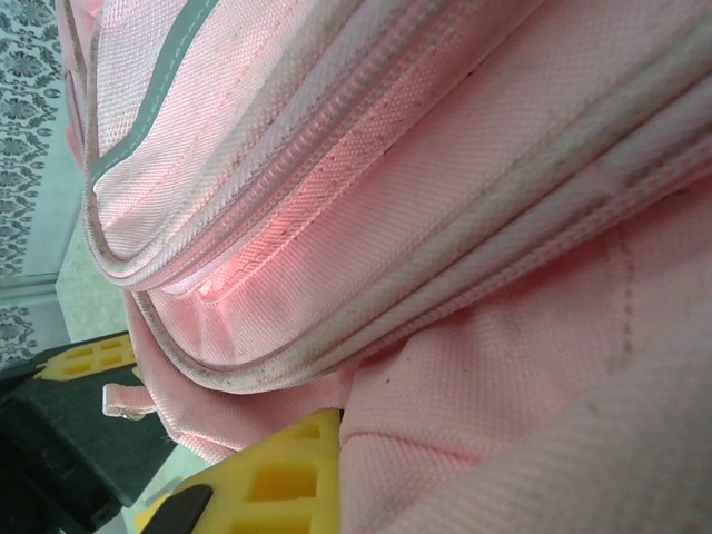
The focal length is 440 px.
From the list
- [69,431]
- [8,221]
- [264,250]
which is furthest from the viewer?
[8,221]

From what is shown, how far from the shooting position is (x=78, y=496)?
0.547ft

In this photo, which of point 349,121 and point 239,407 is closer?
point 349,121

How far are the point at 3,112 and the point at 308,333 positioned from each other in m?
0.53

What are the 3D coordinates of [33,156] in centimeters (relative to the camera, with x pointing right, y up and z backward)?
(-37.2, 13.4, -50.0)

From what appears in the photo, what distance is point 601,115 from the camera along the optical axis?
2.06 inches

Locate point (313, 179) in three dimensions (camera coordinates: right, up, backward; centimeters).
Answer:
(-0.8, 1.7, -8.1)

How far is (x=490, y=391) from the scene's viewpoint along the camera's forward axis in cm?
6.1

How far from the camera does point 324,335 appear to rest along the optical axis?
0.263ft

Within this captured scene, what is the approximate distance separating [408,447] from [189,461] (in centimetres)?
45.4

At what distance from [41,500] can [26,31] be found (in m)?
0.41

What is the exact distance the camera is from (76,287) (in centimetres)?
63.8

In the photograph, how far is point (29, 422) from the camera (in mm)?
153

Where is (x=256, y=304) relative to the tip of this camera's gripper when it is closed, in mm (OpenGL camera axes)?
(-22, 28, -2)

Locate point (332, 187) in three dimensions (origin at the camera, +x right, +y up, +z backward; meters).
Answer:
(-0.005, 0.016, -0.082)

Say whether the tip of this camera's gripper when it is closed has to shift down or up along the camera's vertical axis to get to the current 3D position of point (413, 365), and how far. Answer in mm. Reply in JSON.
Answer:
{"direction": "up", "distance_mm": 21}

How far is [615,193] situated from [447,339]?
0.03m

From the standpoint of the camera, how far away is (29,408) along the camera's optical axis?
152 millimetres

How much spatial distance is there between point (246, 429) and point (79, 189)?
595 mm

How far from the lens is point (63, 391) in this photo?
156 mm

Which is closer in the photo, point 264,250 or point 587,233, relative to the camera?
point 587,233

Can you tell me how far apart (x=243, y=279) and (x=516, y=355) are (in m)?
0.06

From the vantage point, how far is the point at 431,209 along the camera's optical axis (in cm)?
6.8

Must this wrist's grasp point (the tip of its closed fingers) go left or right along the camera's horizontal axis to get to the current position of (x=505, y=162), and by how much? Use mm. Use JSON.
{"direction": "right", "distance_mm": 20}

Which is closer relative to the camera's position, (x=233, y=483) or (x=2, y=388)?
(x=233, y=483)

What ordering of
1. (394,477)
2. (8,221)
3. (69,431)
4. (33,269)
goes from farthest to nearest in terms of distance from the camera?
(33,269), (8,221), (69,431), (394,477)

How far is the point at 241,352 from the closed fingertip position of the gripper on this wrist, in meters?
0.03
